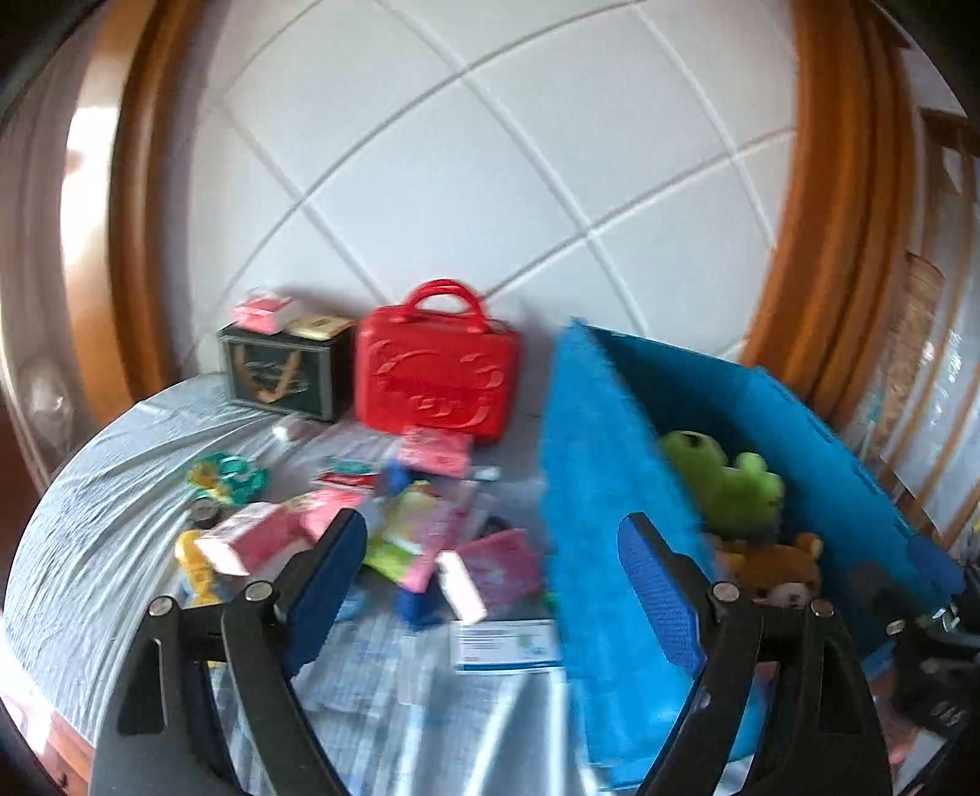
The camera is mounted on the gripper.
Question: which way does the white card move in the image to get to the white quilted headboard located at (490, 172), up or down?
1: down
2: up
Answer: 2

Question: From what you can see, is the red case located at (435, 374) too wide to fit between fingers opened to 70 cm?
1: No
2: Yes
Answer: 1

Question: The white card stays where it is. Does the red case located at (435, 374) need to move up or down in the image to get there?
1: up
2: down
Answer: 2

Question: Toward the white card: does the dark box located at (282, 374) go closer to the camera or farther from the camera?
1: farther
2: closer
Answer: 2

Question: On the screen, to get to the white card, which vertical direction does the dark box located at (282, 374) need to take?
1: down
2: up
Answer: 1

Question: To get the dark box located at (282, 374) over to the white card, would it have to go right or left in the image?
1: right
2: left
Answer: 1

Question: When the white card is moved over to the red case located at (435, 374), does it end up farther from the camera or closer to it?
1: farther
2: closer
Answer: 1

